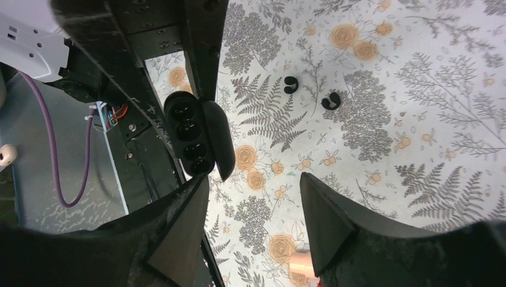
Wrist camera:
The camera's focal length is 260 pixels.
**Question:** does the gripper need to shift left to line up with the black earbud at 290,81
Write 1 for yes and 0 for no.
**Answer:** 0

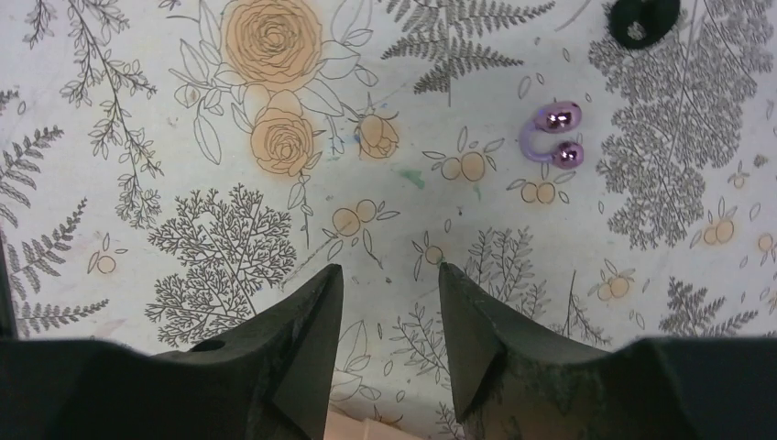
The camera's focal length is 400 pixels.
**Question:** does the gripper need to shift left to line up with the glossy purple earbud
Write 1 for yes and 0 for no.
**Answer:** 0

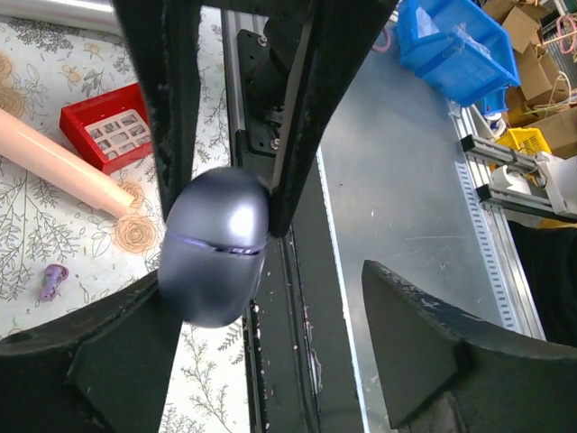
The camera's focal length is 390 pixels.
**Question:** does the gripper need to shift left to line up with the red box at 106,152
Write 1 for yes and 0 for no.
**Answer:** 1

